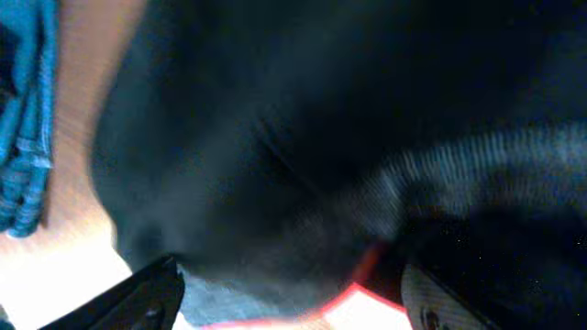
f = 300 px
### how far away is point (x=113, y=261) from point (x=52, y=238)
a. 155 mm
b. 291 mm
a. 155 mm

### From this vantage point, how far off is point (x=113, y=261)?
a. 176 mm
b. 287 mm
b. 287 mm

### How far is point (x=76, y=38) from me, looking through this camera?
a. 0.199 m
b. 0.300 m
b. 0.300 m

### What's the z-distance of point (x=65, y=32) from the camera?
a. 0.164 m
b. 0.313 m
b. 0.313 m

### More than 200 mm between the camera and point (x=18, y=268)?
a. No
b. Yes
b. Yes

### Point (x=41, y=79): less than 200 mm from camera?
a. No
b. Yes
a. No

